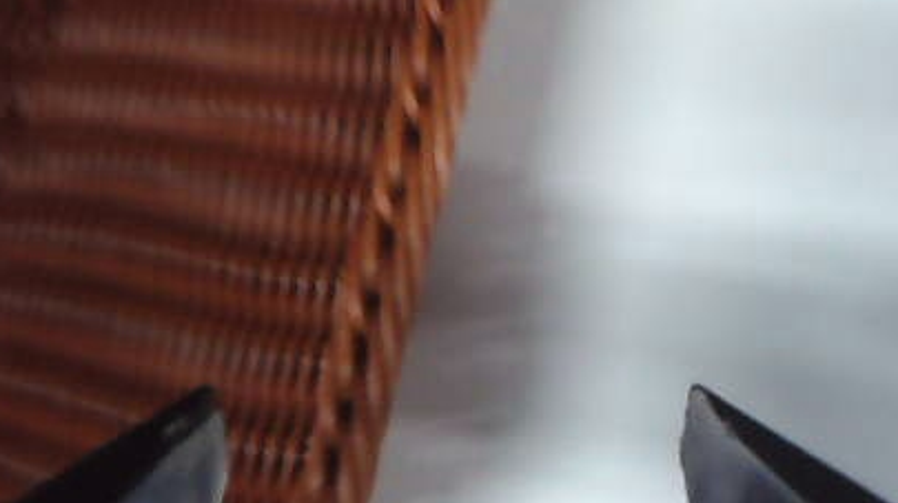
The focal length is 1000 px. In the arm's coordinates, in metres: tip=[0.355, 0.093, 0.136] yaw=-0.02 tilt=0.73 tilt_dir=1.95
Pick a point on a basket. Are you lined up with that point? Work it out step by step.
Basket: at (105, 129)
Going straight down, the gripper lands at: (600, 460)
Gap right in the picture ≈ -0.142 m
Gap up in the picture ≈ 0.095 m
Picture right, in the arm's axes = (cos(yaw), sin(yaw)) = (cos(-0.02), sin(-0.02)) = (1.000, -0.020)
Picture up, in the arm's axes = (-sin(yaw), cos(yaw)) = (0.020, 1.000)
Move = gap right × picture right + gap up × picture up = -0.142 × (1.000, -0.020) + 0.095 × (0.020, 1.000) = (-0.140, 0.098) m
New position = tip + move = (0.355, 0.093) + (-0.140, 0.098) = (0.215, 0.191) m
Distance to move = √((-0.140)² + 0.098²) = 0.171 m
Lined up (within 0.02 m)? 0.171 ≥ 0.02, so no
